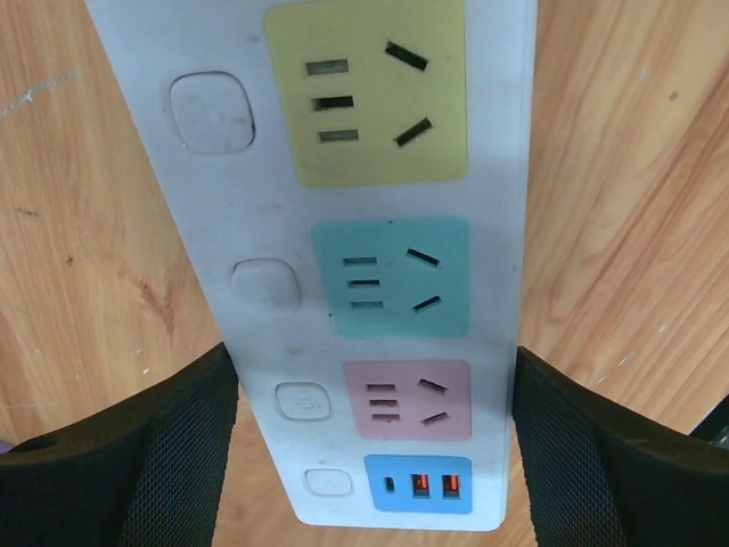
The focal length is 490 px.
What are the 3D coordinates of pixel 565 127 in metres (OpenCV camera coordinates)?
(0.050, -0.036, 0.121)

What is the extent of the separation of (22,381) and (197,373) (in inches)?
5.62

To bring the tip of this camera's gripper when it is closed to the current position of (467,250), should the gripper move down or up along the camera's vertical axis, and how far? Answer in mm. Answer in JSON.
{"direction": "up", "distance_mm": 24}

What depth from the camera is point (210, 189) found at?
0.303 feet

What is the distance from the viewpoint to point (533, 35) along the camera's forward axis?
0.073 m

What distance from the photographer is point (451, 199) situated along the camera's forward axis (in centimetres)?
8.7

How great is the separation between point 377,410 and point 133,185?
0.092m

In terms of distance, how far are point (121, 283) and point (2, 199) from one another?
0.131 ft

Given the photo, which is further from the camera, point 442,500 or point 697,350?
point 697,350

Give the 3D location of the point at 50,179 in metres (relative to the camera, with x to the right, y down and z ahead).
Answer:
(-0.089, -0.027, 0.142)

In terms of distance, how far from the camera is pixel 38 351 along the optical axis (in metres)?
0.187

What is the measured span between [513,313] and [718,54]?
0.251 ft

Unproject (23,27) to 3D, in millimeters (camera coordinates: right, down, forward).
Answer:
(-80, -58, 117)

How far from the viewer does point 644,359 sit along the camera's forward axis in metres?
0.166

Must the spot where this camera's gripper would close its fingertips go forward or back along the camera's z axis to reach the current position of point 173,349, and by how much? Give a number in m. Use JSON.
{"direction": "forward", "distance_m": 0.031}

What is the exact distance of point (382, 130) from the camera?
81 millimetres

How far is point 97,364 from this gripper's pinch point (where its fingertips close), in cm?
11.4

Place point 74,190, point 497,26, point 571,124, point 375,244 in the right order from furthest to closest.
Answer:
point 74,190
point 571,124
point 375,244
point 497,26

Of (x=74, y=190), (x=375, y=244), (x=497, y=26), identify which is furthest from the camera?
(x=74, y=190)

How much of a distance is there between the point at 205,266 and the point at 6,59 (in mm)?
76

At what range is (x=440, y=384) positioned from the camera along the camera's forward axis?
0.373 feet

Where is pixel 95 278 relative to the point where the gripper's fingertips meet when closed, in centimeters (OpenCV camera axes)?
(-9.3, -1.8, 1.4)

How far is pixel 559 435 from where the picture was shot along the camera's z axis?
72mm

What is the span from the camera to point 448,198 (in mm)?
87

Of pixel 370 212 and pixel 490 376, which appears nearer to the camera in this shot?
pixel 370 212

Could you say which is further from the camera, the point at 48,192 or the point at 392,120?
the point at 48,192

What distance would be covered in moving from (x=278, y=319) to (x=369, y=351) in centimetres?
2.1
